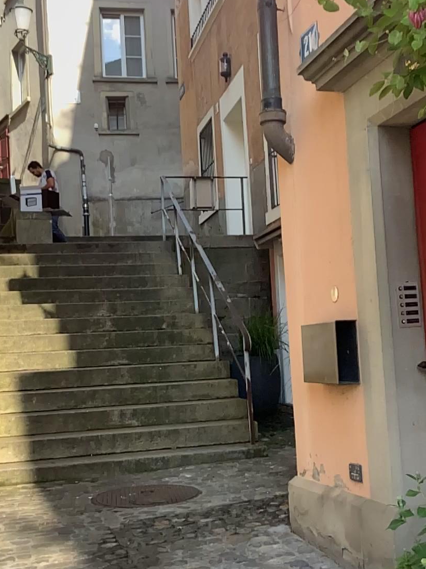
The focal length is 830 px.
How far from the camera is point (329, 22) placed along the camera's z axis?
145 inches

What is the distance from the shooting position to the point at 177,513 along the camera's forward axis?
484cm

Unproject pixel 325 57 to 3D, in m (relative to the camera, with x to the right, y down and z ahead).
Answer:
(0.47, -0.94, 3.41)

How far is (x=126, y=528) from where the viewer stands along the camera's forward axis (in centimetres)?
458

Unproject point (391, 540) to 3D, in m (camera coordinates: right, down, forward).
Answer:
(0.70, 1.00, 3.20)

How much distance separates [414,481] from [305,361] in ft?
6.07

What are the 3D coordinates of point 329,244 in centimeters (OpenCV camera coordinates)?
(59, -20, 416)

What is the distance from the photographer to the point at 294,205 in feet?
13.8

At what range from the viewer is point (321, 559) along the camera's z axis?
12.5 feet

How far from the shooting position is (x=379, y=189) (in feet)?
11.5

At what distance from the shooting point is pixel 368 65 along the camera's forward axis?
11.0 feet

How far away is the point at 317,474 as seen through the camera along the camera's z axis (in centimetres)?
413

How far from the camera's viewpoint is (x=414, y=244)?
3.46 meters
